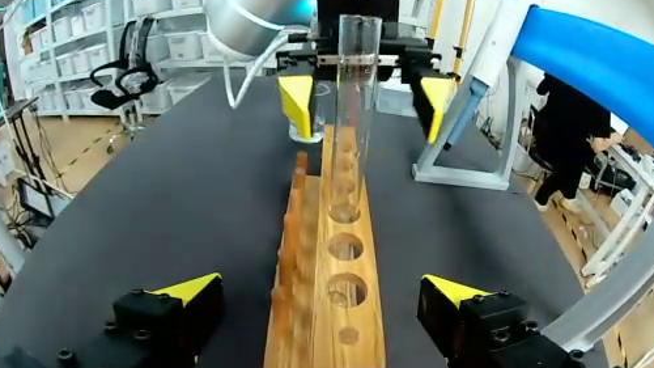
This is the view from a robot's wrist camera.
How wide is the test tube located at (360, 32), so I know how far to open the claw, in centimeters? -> Approximately 1.9 centimeters.
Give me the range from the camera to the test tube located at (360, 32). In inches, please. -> Around 4.7 inches.
